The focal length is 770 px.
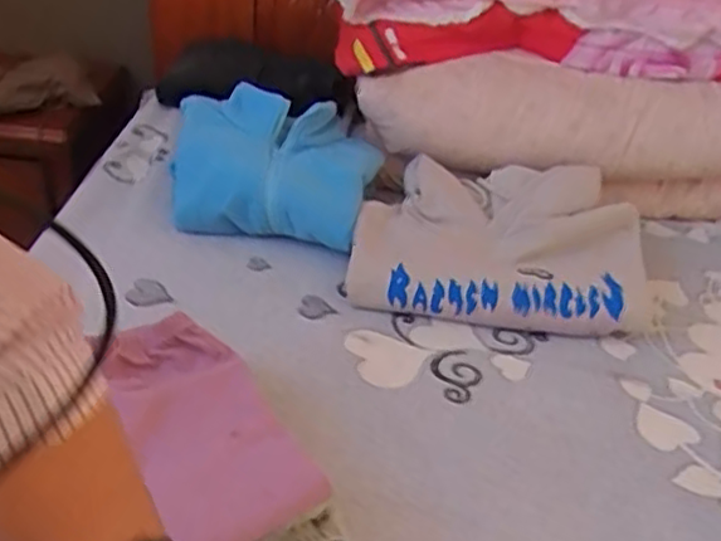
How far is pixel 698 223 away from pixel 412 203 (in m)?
0.472

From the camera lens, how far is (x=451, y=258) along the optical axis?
937 mm

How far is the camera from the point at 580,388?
86.0 centimetres

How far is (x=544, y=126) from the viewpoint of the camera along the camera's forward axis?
1.075 m

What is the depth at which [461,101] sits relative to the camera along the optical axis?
3.515 feet

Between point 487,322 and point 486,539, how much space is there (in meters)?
0.297

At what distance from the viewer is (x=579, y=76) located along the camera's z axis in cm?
111.6

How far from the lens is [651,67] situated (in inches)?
44.37

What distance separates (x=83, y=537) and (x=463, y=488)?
1.468 feet

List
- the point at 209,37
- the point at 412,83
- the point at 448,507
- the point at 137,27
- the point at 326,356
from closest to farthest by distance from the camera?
1. the point at 448,507
2. the point at 326,356
3. the point at 412,83
4. the point at 209,37
5. the point at 137,27

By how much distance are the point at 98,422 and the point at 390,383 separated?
507 mm

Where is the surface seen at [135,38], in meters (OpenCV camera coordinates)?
(-0.472, -0.487, 1.624)

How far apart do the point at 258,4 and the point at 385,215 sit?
0.702 meters

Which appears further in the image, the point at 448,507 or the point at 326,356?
the point at 326,356

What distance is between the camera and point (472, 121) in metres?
1.075

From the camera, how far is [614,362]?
90.4 centimetres

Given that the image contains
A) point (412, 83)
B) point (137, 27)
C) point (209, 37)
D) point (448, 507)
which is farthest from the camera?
point (137, 27)

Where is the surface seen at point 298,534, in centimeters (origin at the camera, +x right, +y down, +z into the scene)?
(-5.0, 21.4, 63.0)

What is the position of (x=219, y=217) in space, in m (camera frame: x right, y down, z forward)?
(-0.190, -0.072, 1.043)

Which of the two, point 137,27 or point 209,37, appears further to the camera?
point 137,27

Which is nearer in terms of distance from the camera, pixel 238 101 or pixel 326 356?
pixel 326 356

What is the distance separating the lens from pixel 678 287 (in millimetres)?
1049

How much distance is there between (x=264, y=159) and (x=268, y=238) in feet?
0.356
